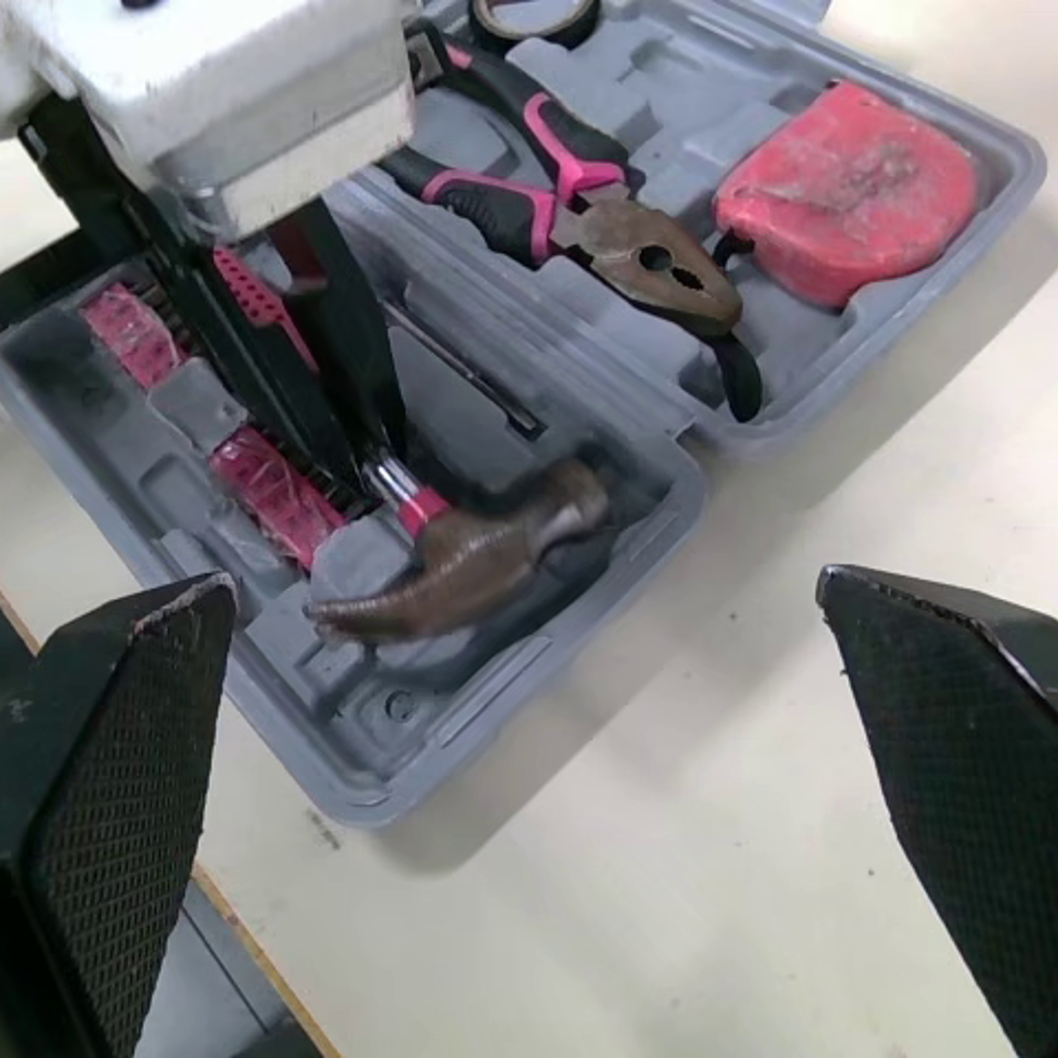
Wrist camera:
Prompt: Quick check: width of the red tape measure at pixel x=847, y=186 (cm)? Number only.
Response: 5.8

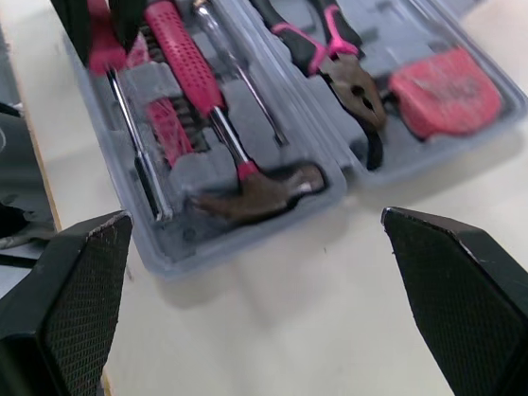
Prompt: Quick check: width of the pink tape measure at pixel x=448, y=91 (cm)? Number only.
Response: 5.9

